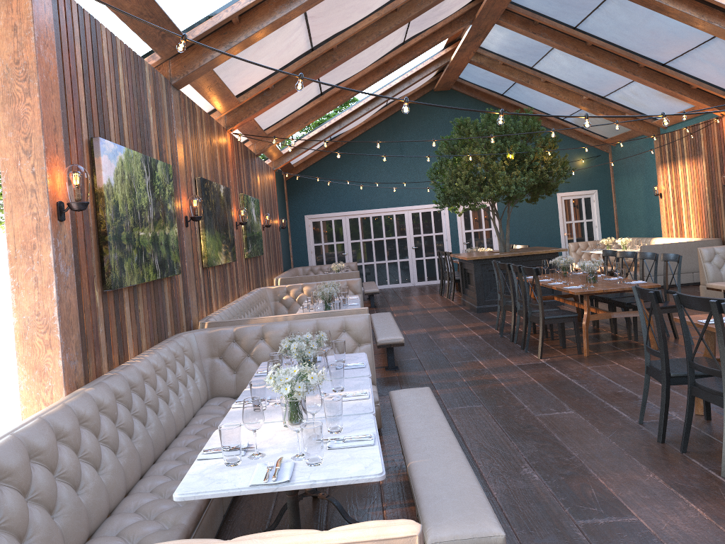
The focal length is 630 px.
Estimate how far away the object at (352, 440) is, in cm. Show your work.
Endpoints: (325, 443), (374, 439)
True span ≈ 21.3 cm
Apparent span = √((374 − 325)² + (443 − 439)²) = 49 px
Distance = focal length × true span / apparent span = 630 × 21.3 / 49 = 273.9 cm
